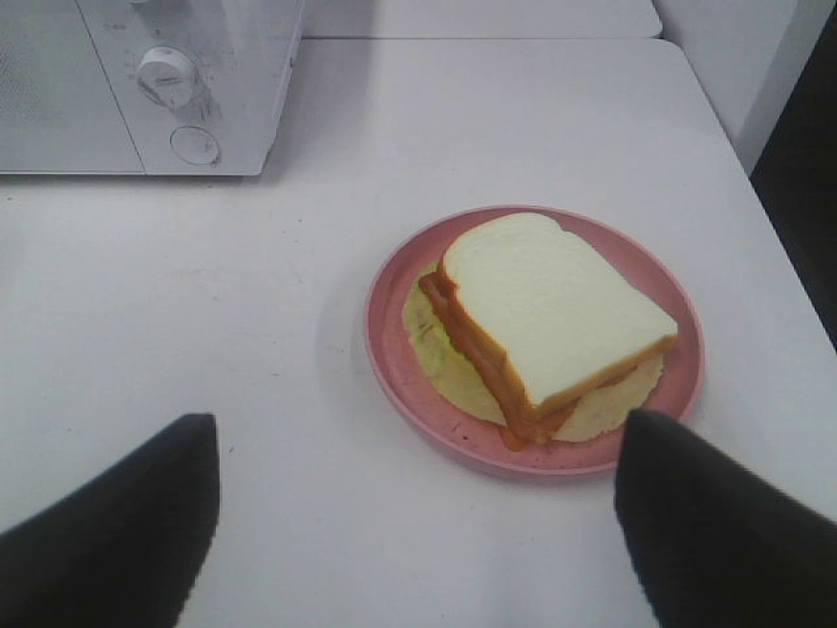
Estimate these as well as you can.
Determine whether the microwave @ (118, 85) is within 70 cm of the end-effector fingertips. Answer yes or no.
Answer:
yes
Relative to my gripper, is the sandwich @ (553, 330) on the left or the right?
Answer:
right
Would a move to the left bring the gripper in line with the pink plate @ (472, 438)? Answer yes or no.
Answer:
no
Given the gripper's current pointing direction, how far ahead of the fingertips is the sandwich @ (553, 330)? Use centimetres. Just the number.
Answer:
24
